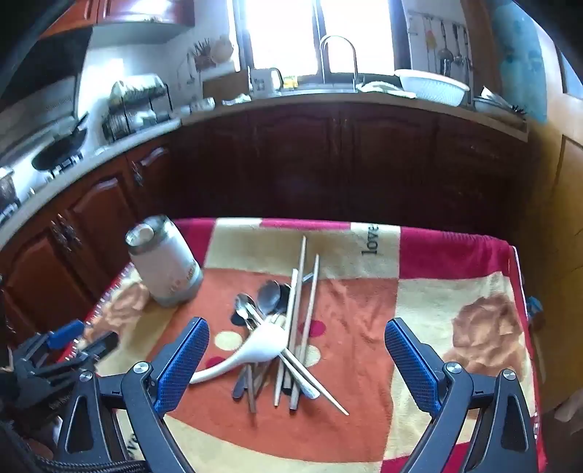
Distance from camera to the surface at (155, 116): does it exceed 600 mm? Yep
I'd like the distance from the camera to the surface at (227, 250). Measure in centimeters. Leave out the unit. 40.1
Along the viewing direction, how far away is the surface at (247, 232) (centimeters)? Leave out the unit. 40.0
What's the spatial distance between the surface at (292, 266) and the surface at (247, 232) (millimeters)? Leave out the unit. 106
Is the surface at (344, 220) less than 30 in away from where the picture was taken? Nope
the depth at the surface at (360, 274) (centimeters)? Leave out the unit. 33.4
